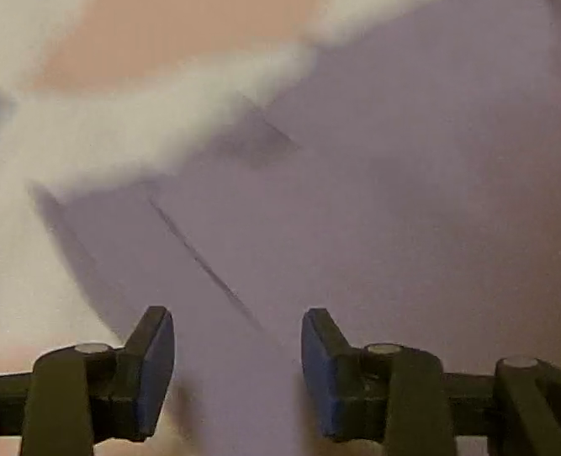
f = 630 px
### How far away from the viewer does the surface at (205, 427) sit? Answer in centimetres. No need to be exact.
20 centimetres

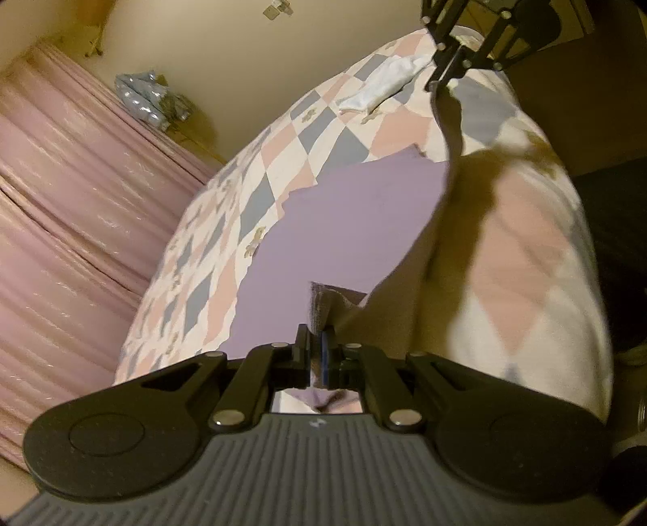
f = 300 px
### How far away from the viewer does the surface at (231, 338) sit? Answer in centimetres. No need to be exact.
49 centimetres

